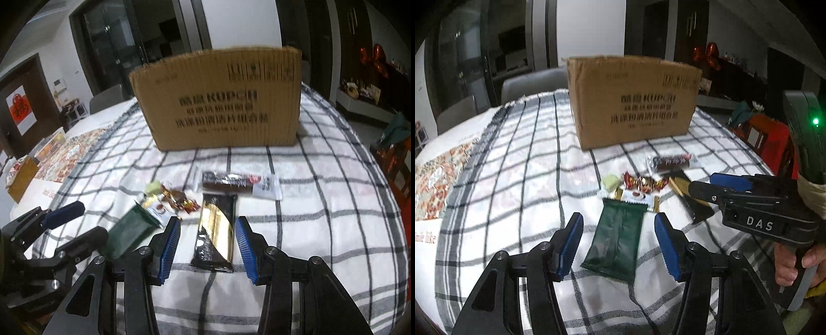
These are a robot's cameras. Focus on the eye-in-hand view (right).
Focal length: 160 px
> How wide do my fingers need to spread to hold the dark green foil packet seen at (618, 238) in centimetres?
About 4.8 cm across.
> Need depth of the dark green foil packet seen at (618, 238) from the camera. (in centimetres)
15.6 cm from the camera.
> Of the small pale green wrapped sweet seen at (610, 180) and the black-and-white checked cloth seen at (523, 160), which is a longer way from the camera?
The black-and-white checked cloth sits farther back.
> The dark green foil packet seen at (618, 238) to the small pale green wrapped sweet seen at (610, 180), how far in centimetres?
It's about 8.0 cm.
